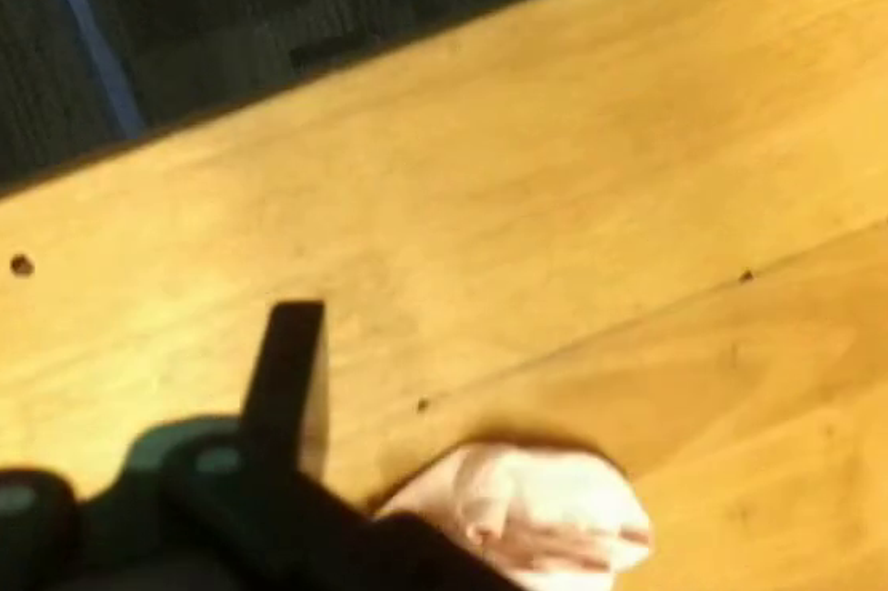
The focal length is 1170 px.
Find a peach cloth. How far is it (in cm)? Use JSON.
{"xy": [535, 507], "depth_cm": 47.5}
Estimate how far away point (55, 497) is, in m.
0.108
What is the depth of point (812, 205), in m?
0.480
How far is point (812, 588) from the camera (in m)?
0.537
